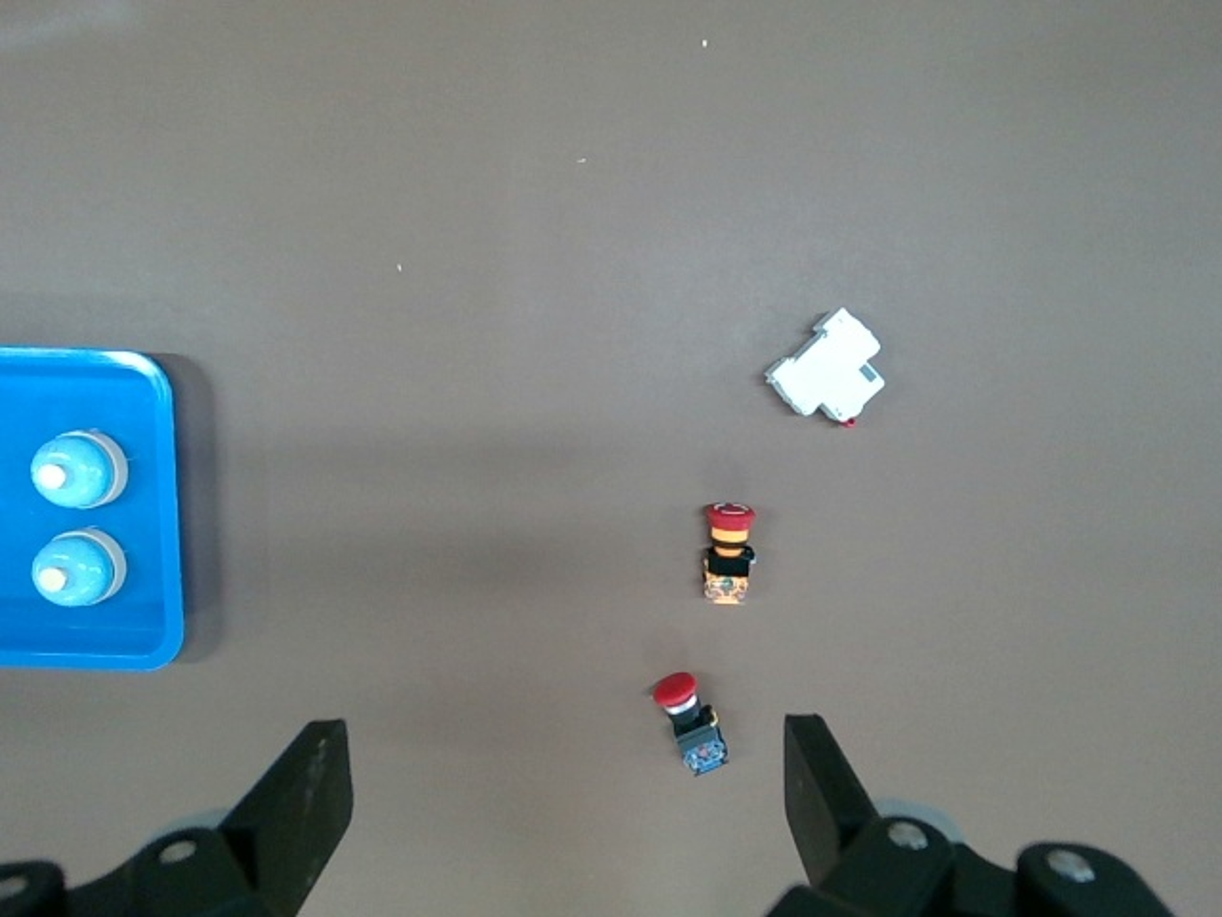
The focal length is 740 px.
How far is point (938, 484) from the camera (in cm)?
60.3
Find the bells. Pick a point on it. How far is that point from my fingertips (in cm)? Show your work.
Where the fingertips would meet: at (567, 730), depth ~ 16.4 cm
Bells: at (79, 470), depth ~ 57.8 cm
Forward = object depth - fingertip depth = 57.8 - 16.4 = 41.4 cm
Right of the fingertips ~ -41.3 cm
Down from the fingertips ~ -5.2 cm
Straight-line distance = sqrt(forward**2 + right**2 + down**2) = sqrt(41.4**2 + (-41.3)**2 + (-5.2)**2) = 58.7 cm
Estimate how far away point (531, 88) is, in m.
0.569
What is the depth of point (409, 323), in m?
0.595
